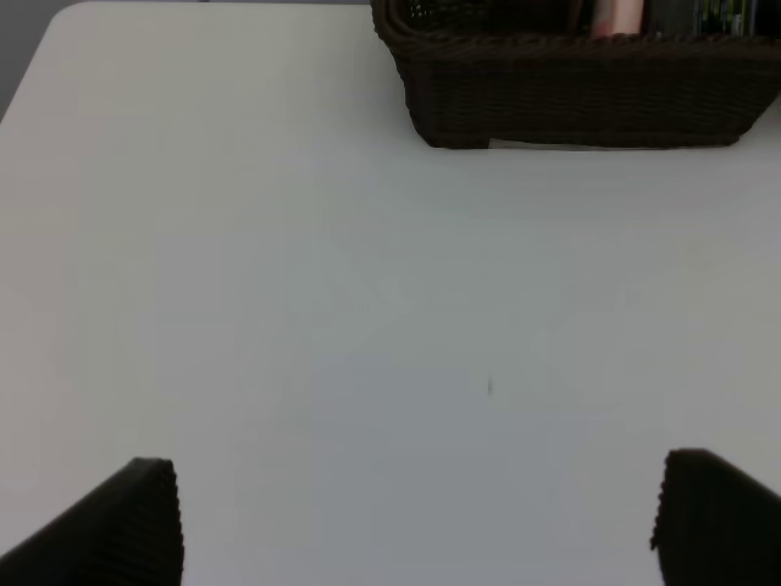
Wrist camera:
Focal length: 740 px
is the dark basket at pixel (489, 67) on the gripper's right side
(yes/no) Yes.
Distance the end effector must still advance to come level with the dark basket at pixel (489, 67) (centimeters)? 37.2
